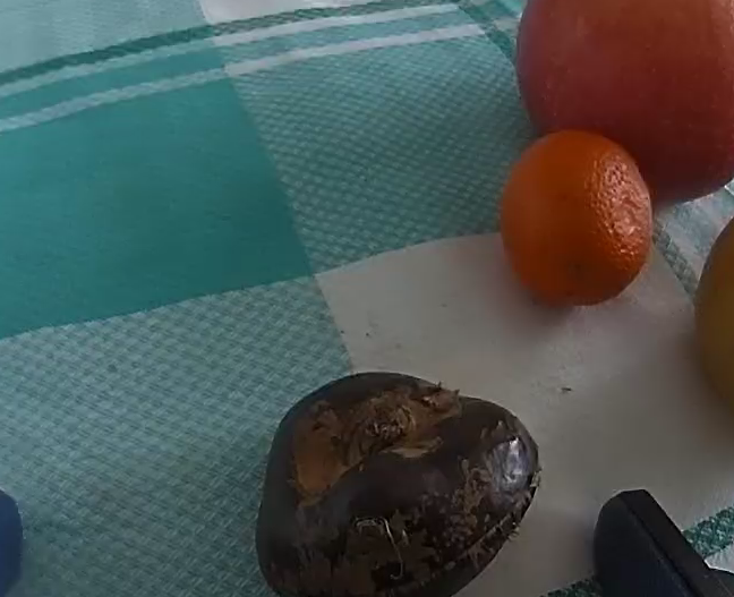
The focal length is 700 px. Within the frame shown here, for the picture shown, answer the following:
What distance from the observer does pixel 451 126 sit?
6.78 inches

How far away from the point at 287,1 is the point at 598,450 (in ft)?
0.53

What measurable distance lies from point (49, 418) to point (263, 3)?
0.15 metres

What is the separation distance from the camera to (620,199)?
0.13 meters

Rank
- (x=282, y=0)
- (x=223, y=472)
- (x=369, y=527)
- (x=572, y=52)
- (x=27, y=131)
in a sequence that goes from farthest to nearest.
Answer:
(x=282, y=0) → (x=27, y=131) → (x=572, y=52) → (x=223, y=472) → (x=369, y=527)

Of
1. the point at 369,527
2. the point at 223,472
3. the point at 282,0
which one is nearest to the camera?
the point at 369,527

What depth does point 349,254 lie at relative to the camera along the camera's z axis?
0.14m

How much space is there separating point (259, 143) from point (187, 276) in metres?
0.04

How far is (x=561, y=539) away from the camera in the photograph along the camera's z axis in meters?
0.11

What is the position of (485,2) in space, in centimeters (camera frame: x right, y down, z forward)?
(4.0, -9.6, 21.2)

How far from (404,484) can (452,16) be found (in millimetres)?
162

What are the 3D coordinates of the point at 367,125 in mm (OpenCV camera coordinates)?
(0, -43, 169)

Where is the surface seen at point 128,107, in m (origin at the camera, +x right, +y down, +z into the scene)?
(-0.061, -0.050, 0.170)

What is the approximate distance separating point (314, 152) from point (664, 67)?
8.2cm

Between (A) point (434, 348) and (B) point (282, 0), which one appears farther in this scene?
(B) point (282, 0)

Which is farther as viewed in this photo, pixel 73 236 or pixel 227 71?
pixel 227 71

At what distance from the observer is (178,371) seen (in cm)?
12.6

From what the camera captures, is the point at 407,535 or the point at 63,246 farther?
the point at 63,246

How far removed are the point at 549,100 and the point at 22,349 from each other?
4.83 inches

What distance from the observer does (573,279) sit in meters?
0.13

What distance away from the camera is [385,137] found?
6.59 inches

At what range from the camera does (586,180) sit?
12.5 centimetres

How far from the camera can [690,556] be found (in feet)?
0.29
